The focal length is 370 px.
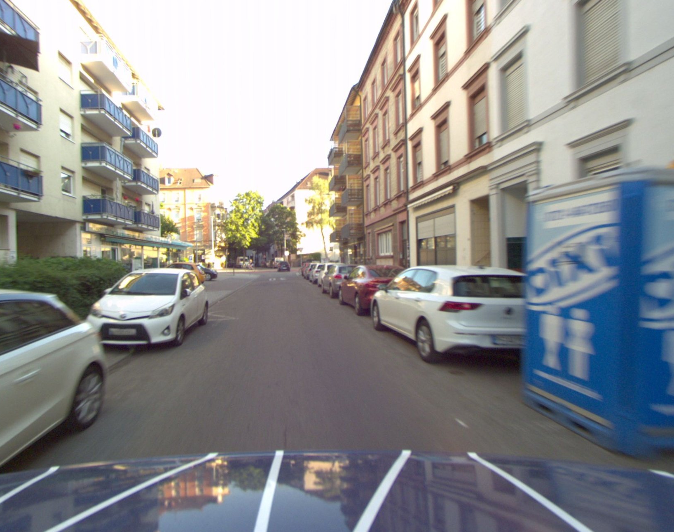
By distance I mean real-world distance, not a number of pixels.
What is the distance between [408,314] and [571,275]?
3028 mm

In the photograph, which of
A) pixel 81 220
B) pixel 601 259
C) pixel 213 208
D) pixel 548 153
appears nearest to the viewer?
pixel 601 259

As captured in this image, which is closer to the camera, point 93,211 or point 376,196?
point 93,211

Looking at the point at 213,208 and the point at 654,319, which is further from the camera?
the point at 213,208

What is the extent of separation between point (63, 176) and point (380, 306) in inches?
728

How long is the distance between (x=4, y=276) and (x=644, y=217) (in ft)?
33.0

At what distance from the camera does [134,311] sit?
21.0ft

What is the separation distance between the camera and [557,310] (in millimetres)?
3800

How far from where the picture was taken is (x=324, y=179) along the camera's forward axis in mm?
70673

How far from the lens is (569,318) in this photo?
3.67 meters

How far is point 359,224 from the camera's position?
30.1 meters

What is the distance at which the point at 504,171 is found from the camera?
11565 millimetres

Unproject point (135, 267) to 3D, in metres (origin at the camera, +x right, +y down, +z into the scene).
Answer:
(-14.52, 0.14, 24.88)

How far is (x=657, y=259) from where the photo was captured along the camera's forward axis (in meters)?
3.18

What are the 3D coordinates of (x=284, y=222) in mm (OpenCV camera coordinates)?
(-10541, -8160, 70635)

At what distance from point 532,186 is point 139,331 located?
9.75 meters

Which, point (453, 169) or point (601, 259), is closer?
point (601, 259)

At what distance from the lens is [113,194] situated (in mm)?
21232

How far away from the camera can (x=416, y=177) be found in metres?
18.9

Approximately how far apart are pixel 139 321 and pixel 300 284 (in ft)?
62.3

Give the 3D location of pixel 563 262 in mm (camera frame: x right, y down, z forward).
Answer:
(1996, -38, 3763)

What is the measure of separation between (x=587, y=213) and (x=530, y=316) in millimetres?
1142

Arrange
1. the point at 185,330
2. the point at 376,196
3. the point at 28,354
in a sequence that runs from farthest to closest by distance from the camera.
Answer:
1. the point at 376,196
2. the point at 185,330
3. the point at 28,354
